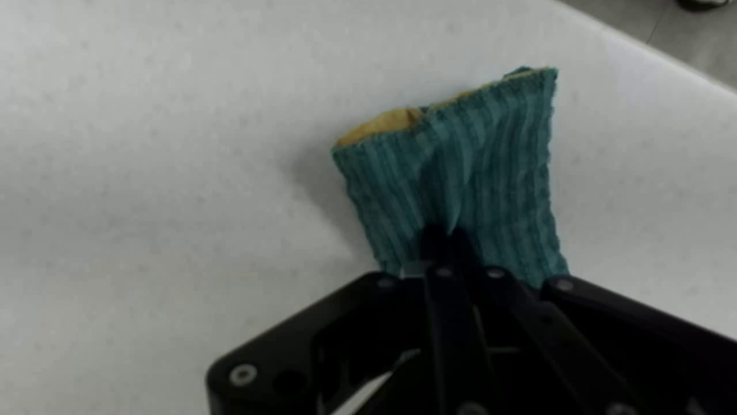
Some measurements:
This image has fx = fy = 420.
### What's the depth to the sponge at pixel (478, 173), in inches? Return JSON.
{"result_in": 5.9}

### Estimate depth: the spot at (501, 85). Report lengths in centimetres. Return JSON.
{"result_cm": 14.1}

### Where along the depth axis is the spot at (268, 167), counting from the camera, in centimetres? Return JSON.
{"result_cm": 17.1}

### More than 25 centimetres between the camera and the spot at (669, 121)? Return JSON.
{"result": false}

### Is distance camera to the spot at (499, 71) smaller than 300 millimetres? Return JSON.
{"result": true}

